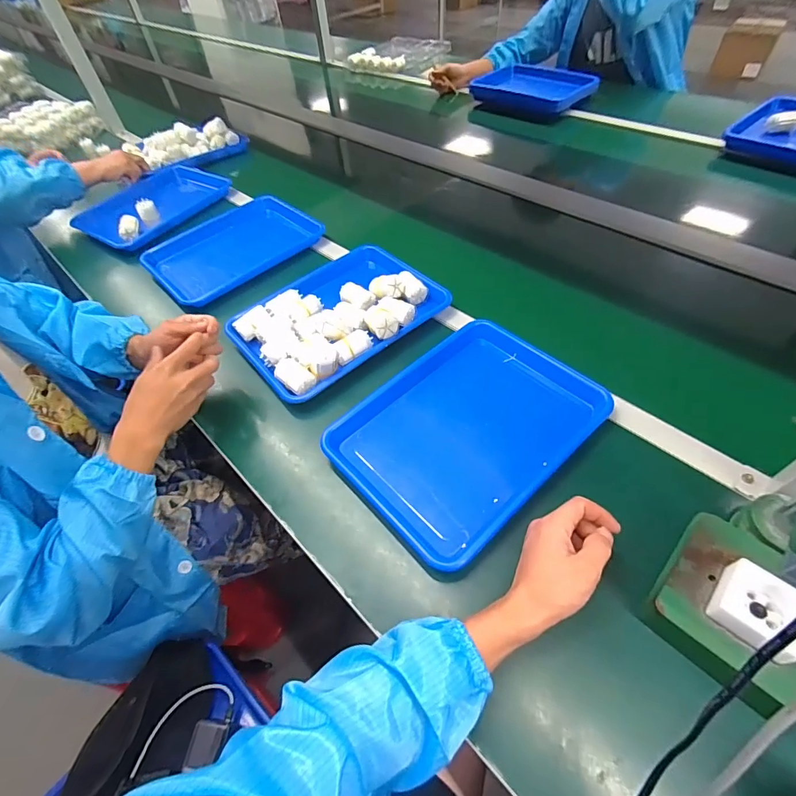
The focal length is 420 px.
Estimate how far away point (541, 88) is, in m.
1.315
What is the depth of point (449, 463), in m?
0.552
